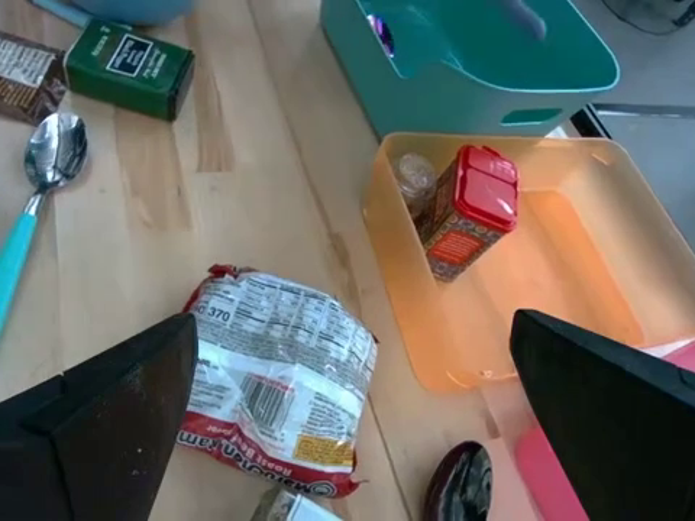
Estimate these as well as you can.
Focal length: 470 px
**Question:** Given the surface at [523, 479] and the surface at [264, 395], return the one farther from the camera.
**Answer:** The surface at [523, 479] is deeper.

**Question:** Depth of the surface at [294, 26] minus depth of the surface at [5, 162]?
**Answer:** The gap is 0.17 meters.

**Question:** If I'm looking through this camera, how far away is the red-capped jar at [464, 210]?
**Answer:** It's about 0.31 meters away.

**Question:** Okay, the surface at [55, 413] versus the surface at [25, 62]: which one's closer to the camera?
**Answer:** Pretty sure it's the surface at [55, 413].

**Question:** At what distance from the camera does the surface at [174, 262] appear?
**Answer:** The camera is 0.31 meters from the surface at [174, 262].

